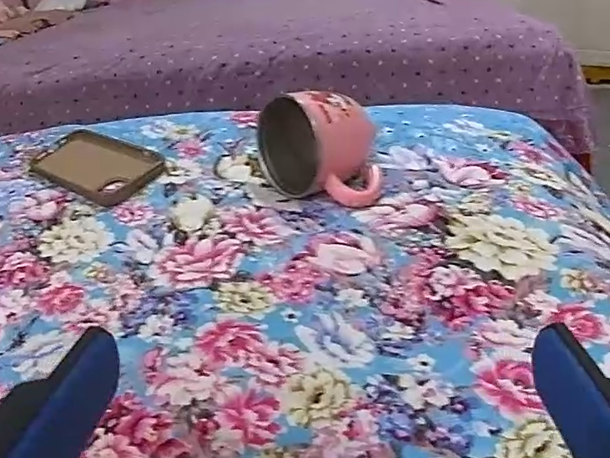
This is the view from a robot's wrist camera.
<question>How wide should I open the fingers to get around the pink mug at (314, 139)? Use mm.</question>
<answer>Roughly 91 mm.</answer>
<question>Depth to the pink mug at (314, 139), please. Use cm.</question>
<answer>It's 36.0 cm away.</answer>
